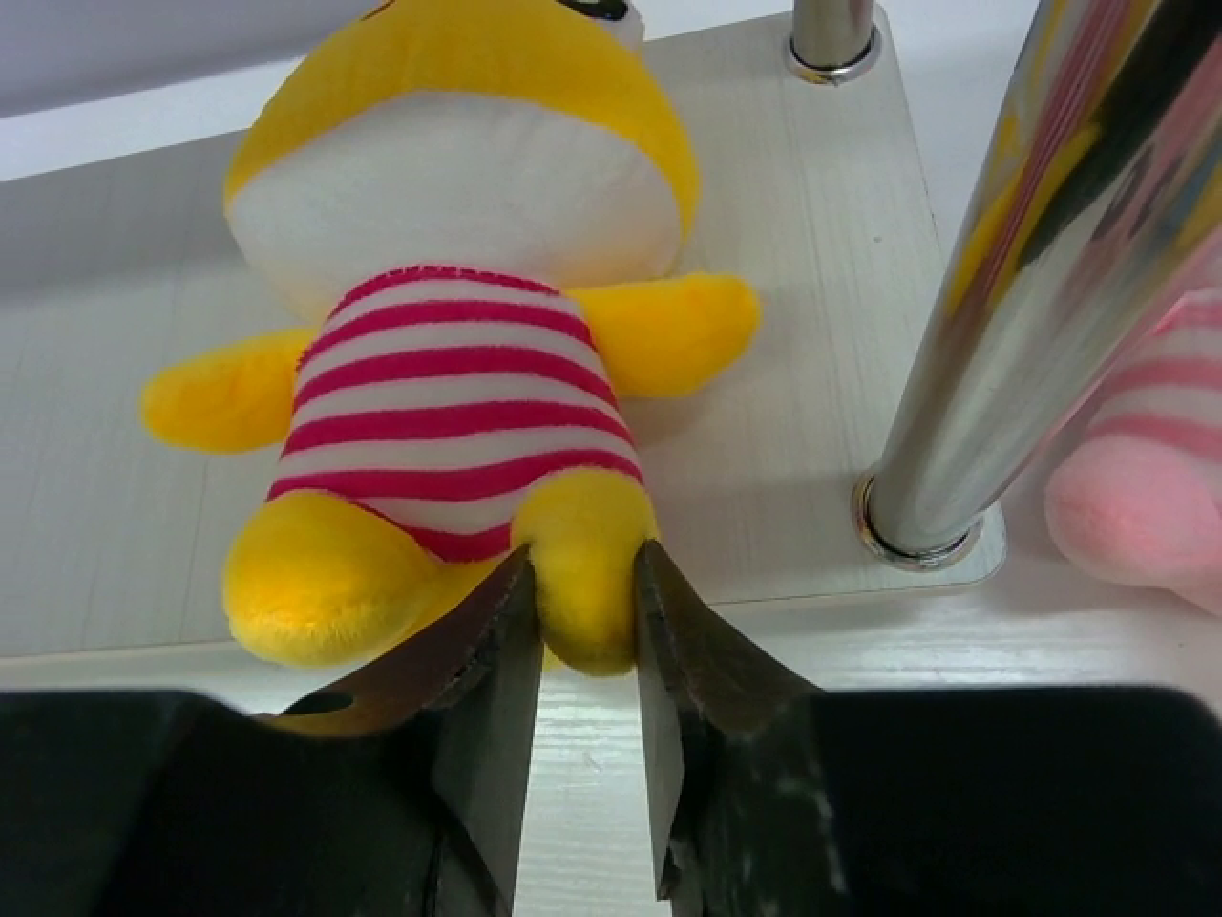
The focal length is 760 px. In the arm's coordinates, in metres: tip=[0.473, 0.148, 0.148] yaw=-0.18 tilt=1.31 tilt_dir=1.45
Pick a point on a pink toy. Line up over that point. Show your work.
Pink toy: at (1135, 497)
Going straight down, the gripper lands at: (588, 561)
Error right in the picture ≈ 0.122 m
Error up in the picture ≈ 0.022 m
Picture right, in the arm's axes = (cos(yaw), sin(yaw)) = (cos(-0.18), sin(-0.18)) = (0.984, -0.179)
Picture up, in the arm's axes = (-sin(yaw), cos(yaw)) = (0.179, 0.984)
Move = error right * picture right + error up * picture up = 0.122 * (0.984, -0.179) + 0.022 * (0.179, 0.984) = (0.124, 0.000) m
Target = tip + move = (0.473, 0.148) + (0.124, 0.000) = (0.597, 0.148) m
Distance to move = sqrt(0.124^2 + 0.000^2) = 0.124 m
Lined up to begin with (within 0.02 m)? 0.124 >= 0.02, so no
